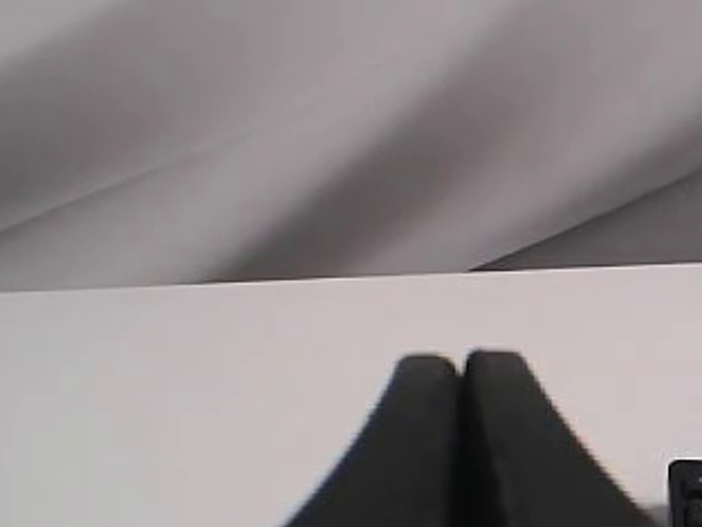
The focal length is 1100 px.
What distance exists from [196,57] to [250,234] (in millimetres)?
129

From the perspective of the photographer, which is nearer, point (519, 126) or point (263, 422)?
point (263, 422)

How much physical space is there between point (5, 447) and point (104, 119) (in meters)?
0.280

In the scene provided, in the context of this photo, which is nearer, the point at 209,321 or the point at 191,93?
the point at 209,321

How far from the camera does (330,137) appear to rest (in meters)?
0.726

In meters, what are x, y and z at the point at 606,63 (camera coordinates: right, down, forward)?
(0.158, -0.124, 0.668)

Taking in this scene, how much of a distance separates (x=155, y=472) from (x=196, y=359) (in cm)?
8.2

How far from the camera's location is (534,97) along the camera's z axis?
27.12 inches

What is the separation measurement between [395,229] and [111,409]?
0.277 m

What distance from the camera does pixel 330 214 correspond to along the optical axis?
2.481ft

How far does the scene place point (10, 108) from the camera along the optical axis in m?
0.751

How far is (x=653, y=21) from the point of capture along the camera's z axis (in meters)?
0.648

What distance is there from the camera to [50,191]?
0.786 meters

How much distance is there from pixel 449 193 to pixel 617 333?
0.250m

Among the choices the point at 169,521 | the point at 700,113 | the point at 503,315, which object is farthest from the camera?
the point at 700,113

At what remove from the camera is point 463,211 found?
74.3 centimetres

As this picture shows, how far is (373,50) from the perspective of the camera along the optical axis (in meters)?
0.690

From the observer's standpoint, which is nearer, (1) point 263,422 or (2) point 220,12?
(1) point 263,422

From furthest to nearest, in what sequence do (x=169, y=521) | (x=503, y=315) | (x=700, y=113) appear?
1. (x=700, y=113)
2. (x=503, y=315)
3. (x=169, y=521)

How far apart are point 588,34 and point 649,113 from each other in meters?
0.066

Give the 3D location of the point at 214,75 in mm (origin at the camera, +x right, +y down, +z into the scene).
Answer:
(-88, -122, 718)

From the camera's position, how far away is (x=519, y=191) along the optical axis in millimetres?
728

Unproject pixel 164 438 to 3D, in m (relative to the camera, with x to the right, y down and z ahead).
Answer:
(-0.082, 0.078, 0.513)
